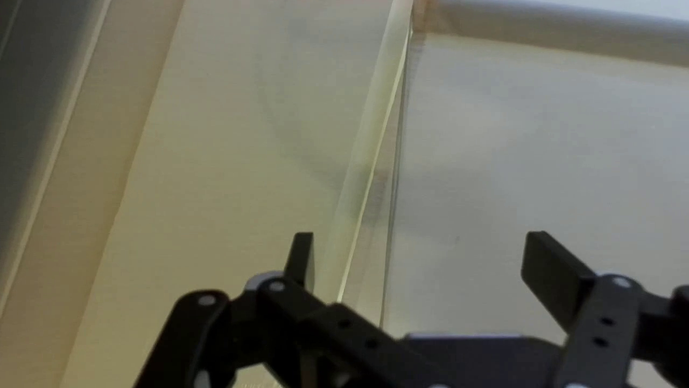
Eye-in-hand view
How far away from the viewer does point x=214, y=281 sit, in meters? 0.246 m
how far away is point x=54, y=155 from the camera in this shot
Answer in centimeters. 29.7 cm
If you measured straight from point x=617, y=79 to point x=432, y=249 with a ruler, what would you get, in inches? 5.4 in
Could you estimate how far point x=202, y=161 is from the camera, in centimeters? 25.7 cm
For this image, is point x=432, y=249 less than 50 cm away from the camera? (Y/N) Y
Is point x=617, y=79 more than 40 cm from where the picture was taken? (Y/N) N
